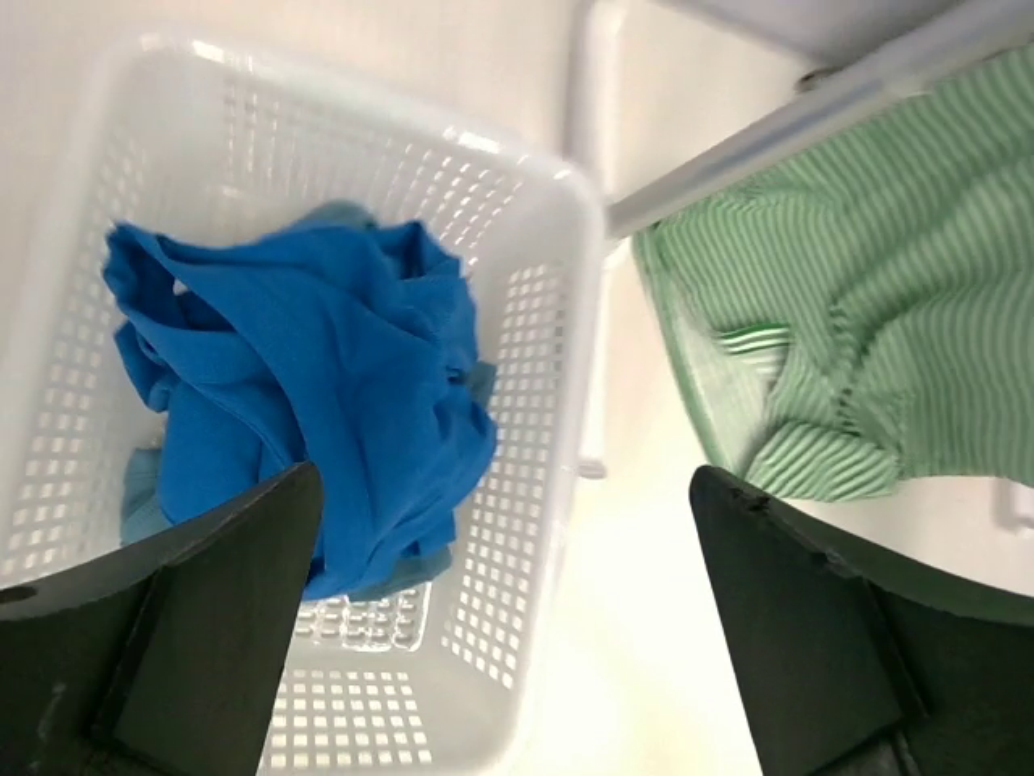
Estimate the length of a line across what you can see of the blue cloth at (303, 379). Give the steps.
Physical span ≈ 18.4 cm
Opposite edges: (278, 233), (341, 593)
Span in pixels = √((341 - 278)² + (593 - 233)²) = 365 px
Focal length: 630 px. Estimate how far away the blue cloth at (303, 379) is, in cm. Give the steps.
Depth = focal length · physical span / span in pixels = 630 · 18.4 / 365 = 31.8 cm
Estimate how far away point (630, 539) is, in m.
0.485
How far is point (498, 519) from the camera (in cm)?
37.8
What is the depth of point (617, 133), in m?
0.500
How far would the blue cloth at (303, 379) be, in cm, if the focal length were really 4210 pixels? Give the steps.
Depth = focal length · physical span / span in pixels = 4210 · 18.4 / 365 = 212.2 cm
